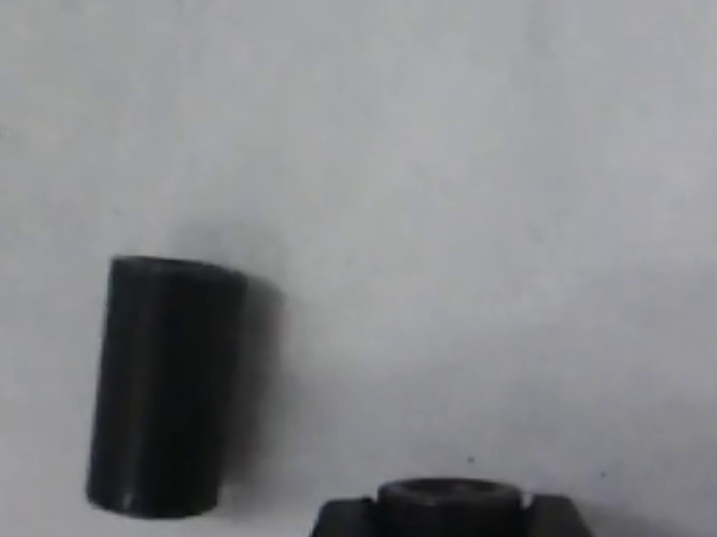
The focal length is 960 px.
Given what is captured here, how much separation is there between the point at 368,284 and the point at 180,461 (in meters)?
0.033

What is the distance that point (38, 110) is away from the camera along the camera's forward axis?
13.4 centimetres

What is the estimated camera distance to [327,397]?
12.7cm

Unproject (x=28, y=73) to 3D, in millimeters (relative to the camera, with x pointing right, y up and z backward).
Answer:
(-44, 26, -134)

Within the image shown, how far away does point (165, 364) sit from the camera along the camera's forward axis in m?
0.124

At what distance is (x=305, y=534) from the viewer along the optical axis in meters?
0.129

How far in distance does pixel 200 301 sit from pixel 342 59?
0.036 m

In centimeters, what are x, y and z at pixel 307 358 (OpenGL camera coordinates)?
(-0.7, -1.2, -12.8)

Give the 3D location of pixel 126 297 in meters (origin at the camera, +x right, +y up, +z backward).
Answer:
(-0.029, -0.004, -0.125)

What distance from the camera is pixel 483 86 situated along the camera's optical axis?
122 mm

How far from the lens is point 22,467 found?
136 millimetres

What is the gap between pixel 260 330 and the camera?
0.129m

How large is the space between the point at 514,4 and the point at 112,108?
5.5 centimetres

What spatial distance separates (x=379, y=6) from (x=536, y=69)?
0.85 inches

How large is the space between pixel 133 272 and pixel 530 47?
58 millimetres

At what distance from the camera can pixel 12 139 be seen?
0.135m

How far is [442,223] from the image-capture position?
0.123 meters

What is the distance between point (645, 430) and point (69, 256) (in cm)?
8.0
